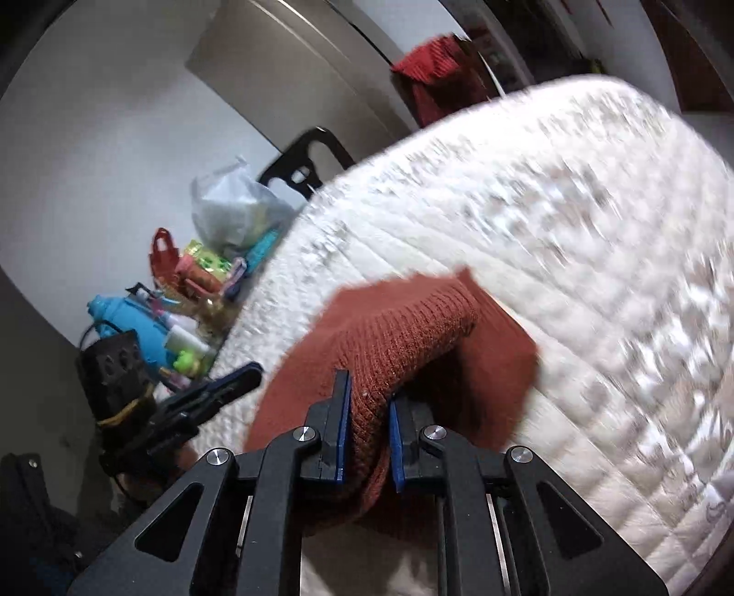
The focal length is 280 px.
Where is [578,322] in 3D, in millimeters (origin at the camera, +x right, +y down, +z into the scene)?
(133, 9, 139)

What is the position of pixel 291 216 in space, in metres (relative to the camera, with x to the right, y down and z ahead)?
(-0.236, -0.296, 0.860)

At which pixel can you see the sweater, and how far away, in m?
(404, 330), 0.129 m

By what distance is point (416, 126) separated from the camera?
3.215 feet

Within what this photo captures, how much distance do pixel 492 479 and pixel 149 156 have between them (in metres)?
1.34

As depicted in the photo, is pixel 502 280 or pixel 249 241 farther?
pixel 249 241

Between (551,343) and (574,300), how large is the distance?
0.114 ft

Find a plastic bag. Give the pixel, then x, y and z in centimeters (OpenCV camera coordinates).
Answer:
[230, 206], at (-46.7, -35.1, 85.8)

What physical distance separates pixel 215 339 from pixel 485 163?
70.3 cm

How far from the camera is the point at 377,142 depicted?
3.527 ft

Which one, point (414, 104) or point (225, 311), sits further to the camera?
point (414, 104)

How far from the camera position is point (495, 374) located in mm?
150

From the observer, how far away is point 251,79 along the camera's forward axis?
2.968 ft

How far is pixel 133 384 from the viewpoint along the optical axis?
0.18 metres

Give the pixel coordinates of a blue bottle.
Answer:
(133, 326)

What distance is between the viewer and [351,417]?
0.311 ft

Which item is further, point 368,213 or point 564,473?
point 368,213

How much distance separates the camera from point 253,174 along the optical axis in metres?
0.90

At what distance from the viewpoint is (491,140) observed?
33.6 centimetres

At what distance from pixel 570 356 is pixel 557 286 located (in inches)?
2.16
